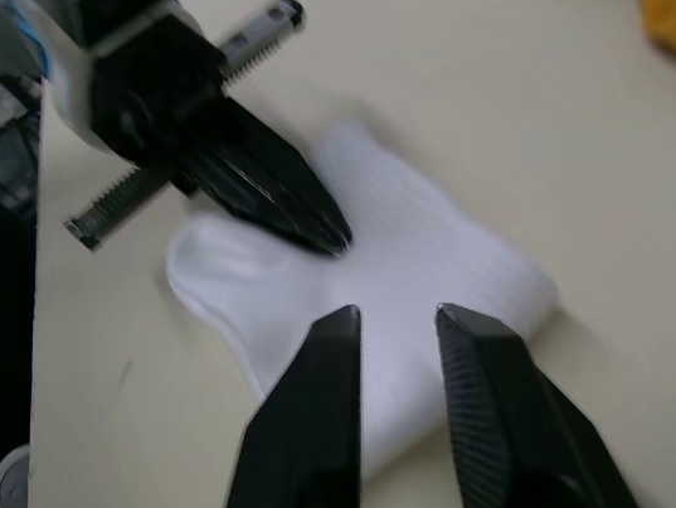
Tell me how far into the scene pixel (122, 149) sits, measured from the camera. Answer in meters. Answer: 0.196 m
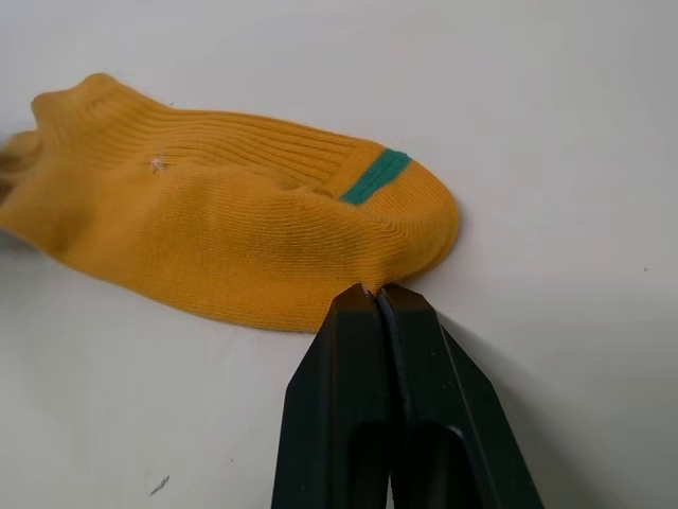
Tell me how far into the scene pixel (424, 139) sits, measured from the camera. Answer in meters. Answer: 0.124 m
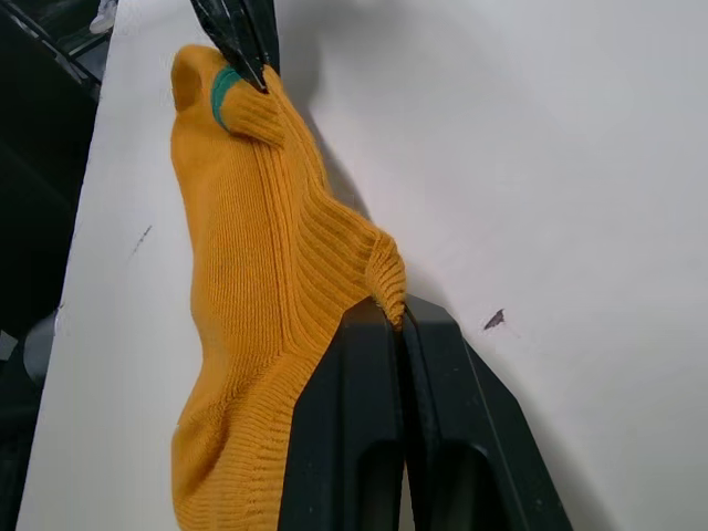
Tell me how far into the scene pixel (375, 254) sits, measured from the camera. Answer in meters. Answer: 0.105 m
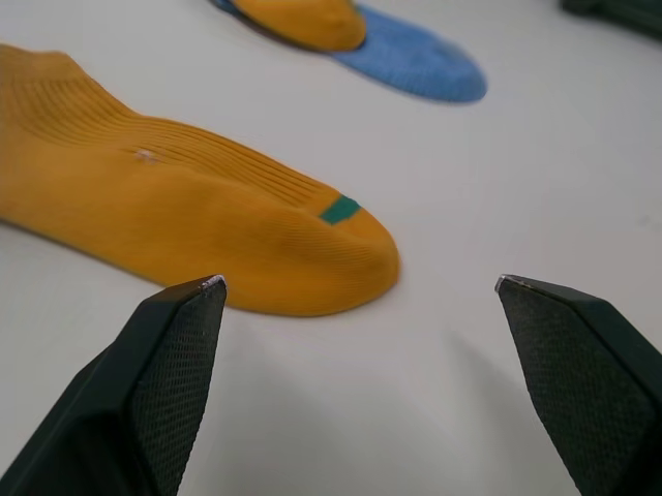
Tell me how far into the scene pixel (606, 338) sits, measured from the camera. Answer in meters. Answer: 0.066 m
